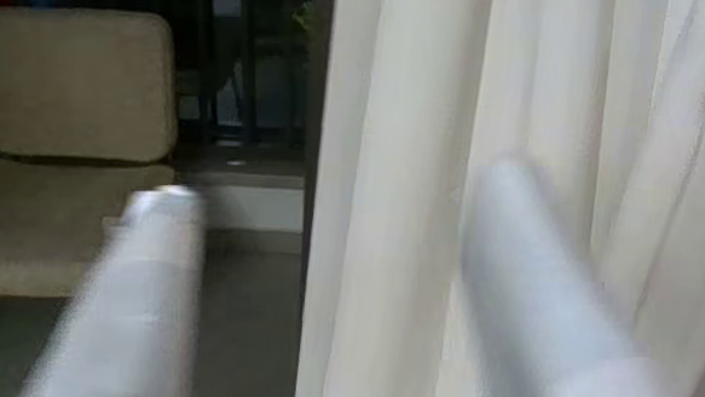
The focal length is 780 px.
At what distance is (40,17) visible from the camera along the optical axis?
190.1 centimetres

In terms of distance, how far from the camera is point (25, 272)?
5.294 ft

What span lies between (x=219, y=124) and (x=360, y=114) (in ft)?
6.06

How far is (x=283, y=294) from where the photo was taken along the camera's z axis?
2.14 meters

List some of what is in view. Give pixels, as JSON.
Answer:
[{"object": "curtain", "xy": [579, 59]}]

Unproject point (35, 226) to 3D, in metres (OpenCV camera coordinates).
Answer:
(-0.743, 0.067, 1.739)

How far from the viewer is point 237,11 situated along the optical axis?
7.078 ft

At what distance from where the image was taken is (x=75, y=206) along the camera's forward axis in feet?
5.98

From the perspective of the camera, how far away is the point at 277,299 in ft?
6.96

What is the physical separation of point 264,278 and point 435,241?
5.602 feet

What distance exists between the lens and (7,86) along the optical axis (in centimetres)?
196.1

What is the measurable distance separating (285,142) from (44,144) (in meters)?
0.70

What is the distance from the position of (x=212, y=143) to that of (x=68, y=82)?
0.49 metres

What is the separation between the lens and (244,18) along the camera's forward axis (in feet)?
7.10

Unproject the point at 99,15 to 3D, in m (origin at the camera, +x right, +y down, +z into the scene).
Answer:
(-0.639, -0.458, 1.921)
